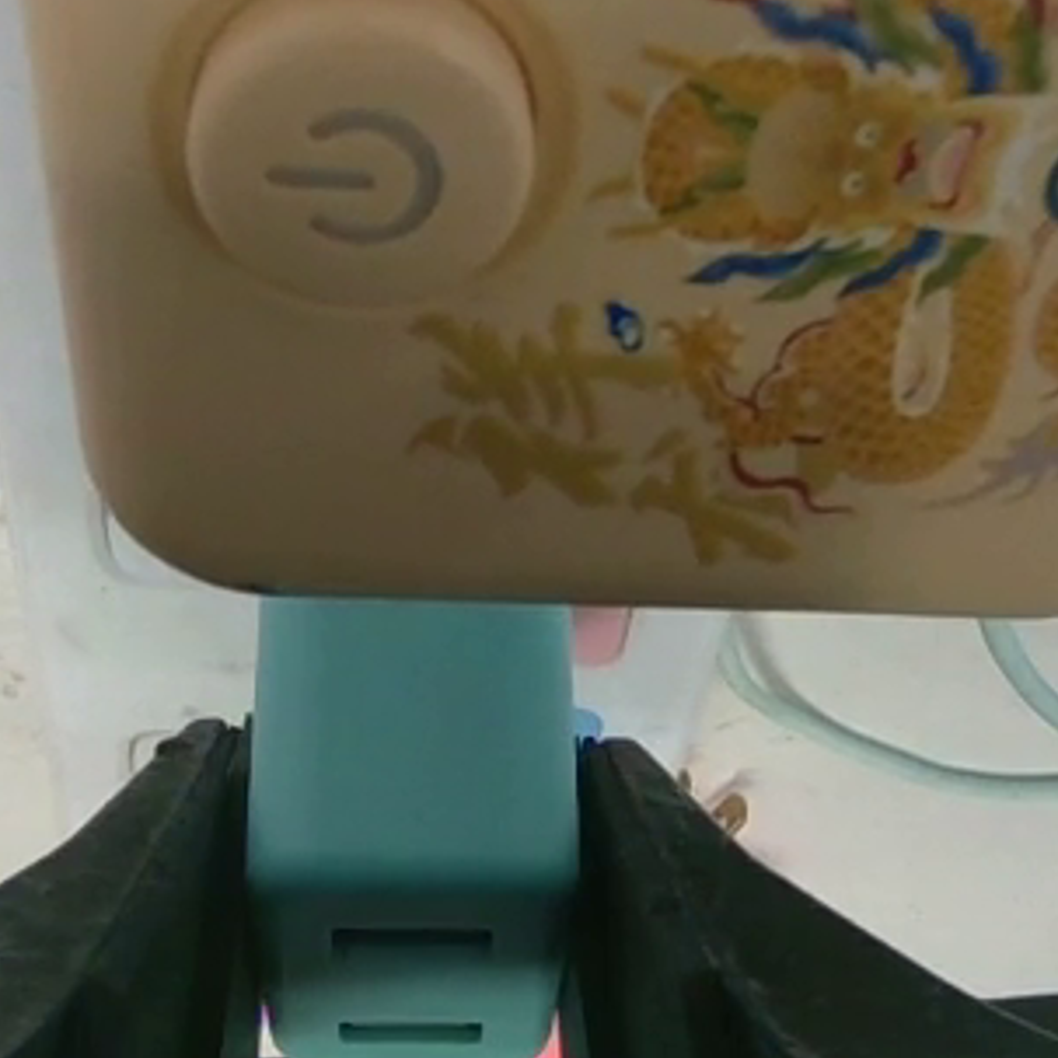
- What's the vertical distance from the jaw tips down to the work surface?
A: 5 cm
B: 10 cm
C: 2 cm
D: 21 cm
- A
